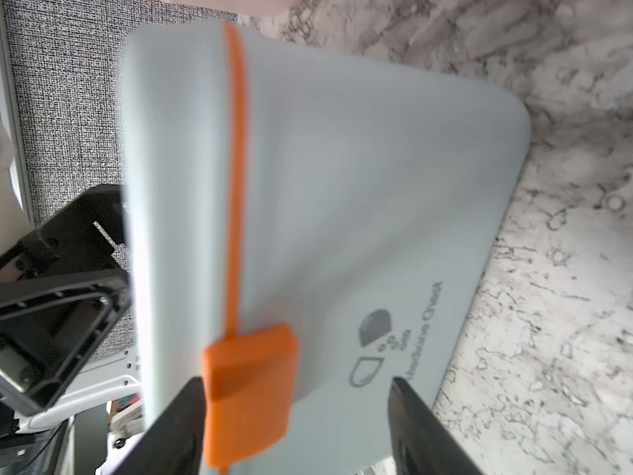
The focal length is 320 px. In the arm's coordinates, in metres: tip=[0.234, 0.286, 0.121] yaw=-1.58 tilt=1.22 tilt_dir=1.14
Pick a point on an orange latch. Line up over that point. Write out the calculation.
Orange latch: at (247, 385)
Spot straight below the gripper: (538, 339)
Gap right in the picture ≈ -0.006 m
Gap up in the picture ≈ 0.004 m
Picture right, in the arm's axes = (cos(yaw), sin(yaw)) = (cos(-1.58), sin(-1.58)) = (-0.009, -1.000)
Picture up, in the arm's axes = (-sin(yaw), cos(yaw)) = (1.000, -0.009)
Move = gap right * picture right + gap up * picture up = -0.006 * (-0.009, -1.000) + 0.004 * (1.000, -0.009) = (0.004, 0.006) m
Goal = tip + move = (0.234, 0.286) + (0.004, 0.006) = (0.238, 0.292) m
Distance to move = sqrt(0.004^2 + 0.006^2) = 0.007 m
Lined up to begin with (within 0.02 m)? 0.007 < 0.02, so yes
